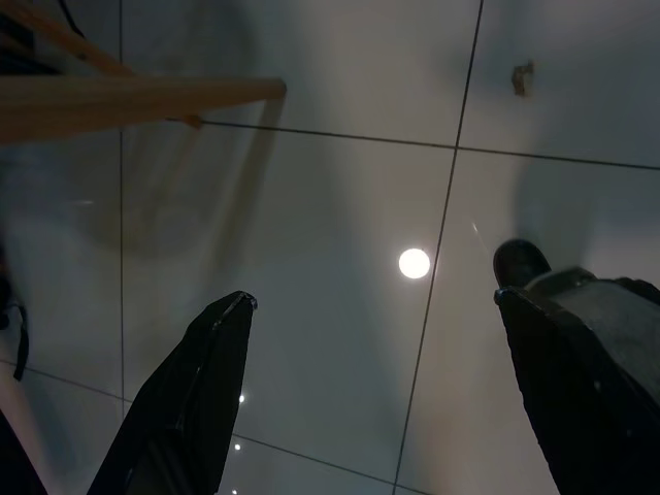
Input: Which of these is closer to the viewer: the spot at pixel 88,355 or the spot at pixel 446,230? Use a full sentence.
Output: Between the spot at pixel 88,355 and the spot at pixel 446,230, the one that comes first in depth is the spot at pixel 446,230.
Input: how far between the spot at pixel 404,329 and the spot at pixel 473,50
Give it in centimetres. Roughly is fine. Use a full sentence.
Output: A string stretched from the spot at pixel 404,329 to the spot at pixel 473,50 would measure 43 cm.
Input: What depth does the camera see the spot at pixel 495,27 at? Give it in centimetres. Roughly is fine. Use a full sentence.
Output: The scene depth at the spot at pixel 495,27 is 55 cm.
